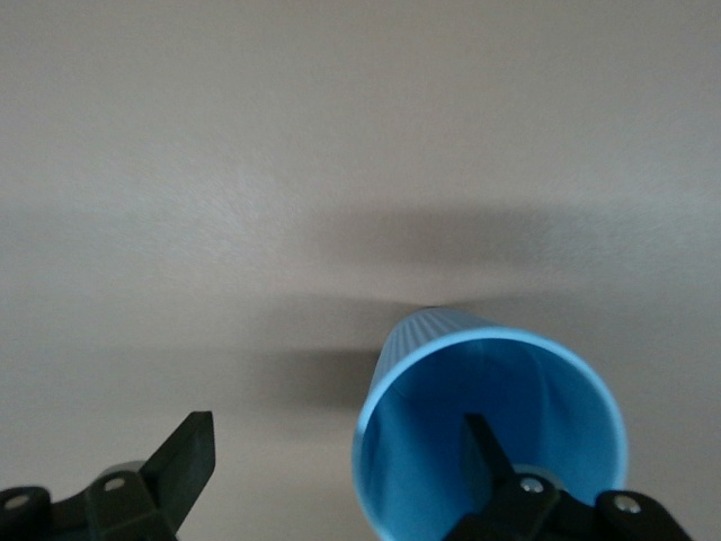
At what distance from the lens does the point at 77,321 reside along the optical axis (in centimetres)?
23.3

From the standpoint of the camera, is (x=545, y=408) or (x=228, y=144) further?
(x=228, y=144)

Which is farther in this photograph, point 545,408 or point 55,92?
point 55,92

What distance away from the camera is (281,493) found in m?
0.247

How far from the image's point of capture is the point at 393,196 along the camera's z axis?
227 millimetres

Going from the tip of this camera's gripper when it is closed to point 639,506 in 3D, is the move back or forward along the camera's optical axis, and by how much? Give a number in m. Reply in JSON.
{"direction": "back", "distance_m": 0.070}

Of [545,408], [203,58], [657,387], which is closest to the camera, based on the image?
[545,408]

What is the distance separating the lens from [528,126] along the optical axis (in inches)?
8.81

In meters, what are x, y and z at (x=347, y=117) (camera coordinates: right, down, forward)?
(-0.008, -0.080, 0.222)

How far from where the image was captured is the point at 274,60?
218 millimetres

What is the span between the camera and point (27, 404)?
0.239m

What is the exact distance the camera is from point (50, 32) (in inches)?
8.47

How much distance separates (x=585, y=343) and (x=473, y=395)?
68 millimetres

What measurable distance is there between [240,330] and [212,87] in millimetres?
126

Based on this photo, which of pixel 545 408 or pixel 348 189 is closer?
pixel 545 408

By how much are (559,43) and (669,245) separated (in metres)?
0.121

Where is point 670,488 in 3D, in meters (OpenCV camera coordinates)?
(0.177, 0.123, 0.250)

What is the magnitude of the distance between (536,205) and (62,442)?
0.952ft

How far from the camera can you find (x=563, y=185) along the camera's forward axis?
228 millimetres

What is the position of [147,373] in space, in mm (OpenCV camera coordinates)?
(-119, 54, 237)

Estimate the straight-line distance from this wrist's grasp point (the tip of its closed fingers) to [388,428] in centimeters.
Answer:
4.1

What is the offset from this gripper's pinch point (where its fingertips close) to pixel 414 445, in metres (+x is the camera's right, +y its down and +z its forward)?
(0.033, 0.015, 0.033)

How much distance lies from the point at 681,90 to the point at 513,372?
168 mm

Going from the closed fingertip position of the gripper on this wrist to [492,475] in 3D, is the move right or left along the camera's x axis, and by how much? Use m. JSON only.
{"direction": "right", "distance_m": 0.044}

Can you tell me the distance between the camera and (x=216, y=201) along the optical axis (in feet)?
0.743

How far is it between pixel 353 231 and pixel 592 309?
0.136 metres

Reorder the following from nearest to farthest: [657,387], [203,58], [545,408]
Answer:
1. [545,408]
2. [203,58]
3. [657,387]
